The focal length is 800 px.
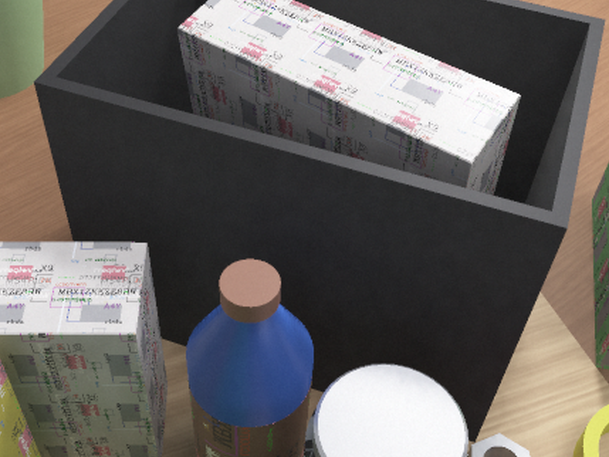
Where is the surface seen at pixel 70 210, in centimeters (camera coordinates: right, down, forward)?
(-15.4, -1.2, 52.9)

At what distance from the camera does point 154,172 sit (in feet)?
1.554

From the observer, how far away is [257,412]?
1.365ft

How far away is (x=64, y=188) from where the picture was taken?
51.4 centimetres

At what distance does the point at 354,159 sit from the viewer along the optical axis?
423mm

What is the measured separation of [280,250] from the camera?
484mm

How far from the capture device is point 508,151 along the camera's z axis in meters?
0.615

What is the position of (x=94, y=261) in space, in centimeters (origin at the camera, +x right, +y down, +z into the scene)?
(-11.8, 1.9, 44.9)

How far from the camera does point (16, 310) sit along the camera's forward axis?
1.392 ft

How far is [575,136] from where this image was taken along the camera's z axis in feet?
1.460

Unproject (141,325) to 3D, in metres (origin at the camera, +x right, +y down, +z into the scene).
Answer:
(-0.089, 0.053, 0.439)

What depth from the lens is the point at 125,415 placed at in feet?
1.569
